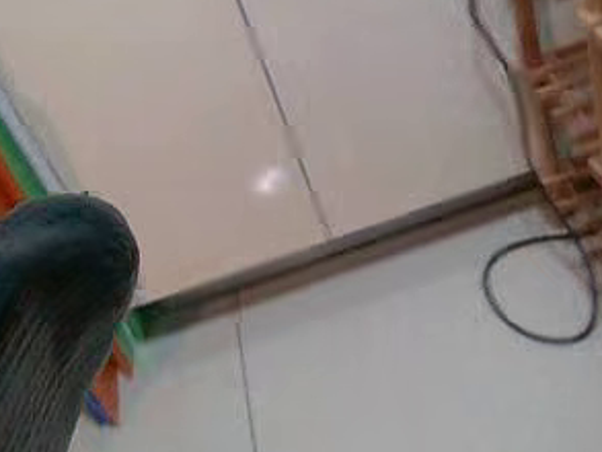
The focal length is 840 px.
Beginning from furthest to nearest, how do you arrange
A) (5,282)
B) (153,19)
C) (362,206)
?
1. (362,206)
2. (153,19)
3. (5,282)

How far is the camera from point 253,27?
938mm

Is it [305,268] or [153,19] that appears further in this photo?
[305,268]

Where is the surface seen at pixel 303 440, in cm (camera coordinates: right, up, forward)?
(0.4, -25.5, 103.0)

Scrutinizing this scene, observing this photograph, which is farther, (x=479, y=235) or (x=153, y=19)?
(x=479, y=235)

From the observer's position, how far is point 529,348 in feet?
3.333

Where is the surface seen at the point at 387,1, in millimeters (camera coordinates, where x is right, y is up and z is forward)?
(99, 256, 936)

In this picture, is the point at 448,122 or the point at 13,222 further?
the point at 448,122

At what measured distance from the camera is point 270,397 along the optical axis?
109.2 cm

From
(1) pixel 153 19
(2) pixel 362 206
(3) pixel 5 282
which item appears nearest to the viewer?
(3) pixel 5 282

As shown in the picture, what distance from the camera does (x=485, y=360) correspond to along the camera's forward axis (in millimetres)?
1025

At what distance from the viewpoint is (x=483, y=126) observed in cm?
104.9

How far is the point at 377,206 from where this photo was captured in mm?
1105

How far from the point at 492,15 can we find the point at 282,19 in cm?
24.5

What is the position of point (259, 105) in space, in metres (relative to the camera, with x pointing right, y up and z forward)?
(-0.048, 0.144, 0.997)

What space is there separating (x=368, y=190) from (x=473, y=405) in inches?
11.61

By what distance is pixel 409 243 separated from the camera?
1209 mm

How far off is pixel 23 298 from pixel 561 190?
3.407 feet

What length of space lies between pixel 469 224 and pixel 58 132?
1.885ft

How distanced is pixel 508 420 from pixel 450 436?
0.067 meters

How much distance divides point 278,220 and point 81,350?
3.310ft

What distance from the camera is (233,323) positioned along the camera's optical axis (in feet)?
3.973

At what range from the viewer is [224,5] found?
36.14 inches
